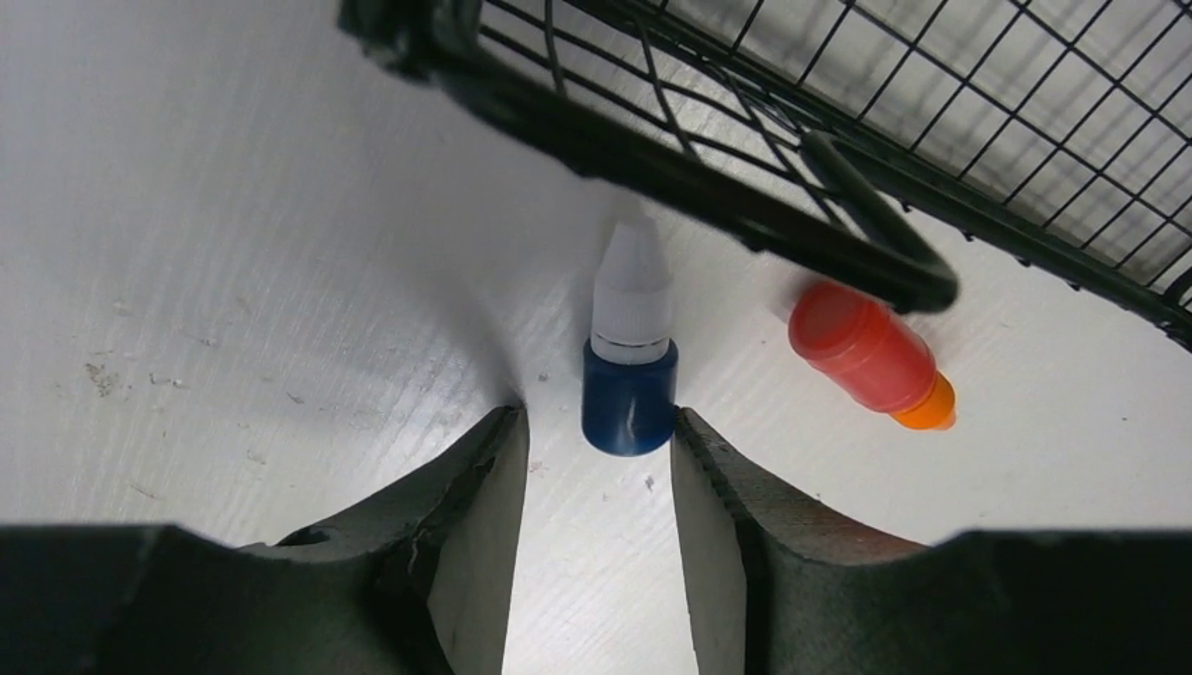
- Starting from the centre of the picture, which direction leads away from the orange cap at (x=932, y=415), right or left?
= left
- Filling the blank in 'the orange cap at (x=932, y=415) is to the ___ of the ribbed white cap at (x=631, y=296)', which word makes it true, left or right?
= right
